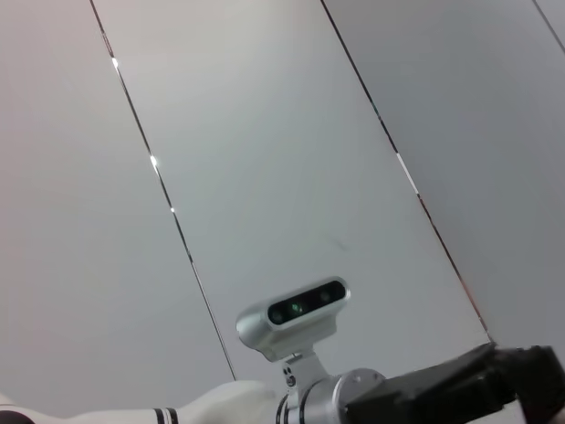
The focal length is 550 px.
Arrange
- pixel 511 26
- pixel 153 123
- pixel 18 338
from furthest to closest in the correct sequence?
pixel 153 123, pixel 18 338, pixel 511 26

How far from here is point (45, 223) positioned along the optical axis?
2.871ft

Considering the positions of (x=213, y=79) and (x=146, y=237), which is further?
(x=213, y=79)

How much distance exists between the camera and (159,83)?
0.98 meters

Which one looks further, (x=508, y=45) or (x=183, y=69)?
(x=183, y=69)

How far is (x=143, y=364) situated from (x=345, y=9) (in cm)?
68.9

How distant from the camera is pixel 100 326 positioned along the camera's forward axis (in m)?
0.84

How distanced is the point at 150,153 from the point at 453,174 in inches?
19.65

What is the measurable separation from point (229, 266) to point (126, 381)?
22.9cm

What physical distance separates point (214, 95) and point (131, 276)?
35.0 cm

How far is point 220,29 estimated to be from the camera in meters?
1.03

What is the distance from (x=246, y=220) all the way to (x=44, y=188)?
1.066 ft

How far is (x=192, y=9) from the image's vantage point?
1.03m

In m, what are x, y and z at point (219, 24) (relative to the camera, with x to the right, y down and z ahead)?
(-0.116, -0.347, 1.031)

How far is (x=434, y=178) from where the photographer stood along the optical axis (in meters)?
0.92

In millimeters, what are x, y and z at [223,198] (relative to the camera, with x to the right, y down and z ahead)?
(-100, -22, 934)

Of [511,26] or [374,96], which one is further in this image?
[374,96]

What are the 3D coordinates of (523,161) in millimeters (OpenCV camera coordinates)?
(312, -66, 718)

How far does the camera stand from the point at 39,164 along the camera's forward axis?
0.90 meters

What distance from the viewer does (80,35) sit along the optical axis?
38.75 inches

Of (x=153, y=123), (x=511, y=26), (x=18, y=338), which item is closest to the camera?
(x=511, y=26)

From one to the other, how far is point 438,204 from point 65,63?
68.2 centimetres

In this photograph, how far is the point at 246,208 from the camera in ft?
3.07
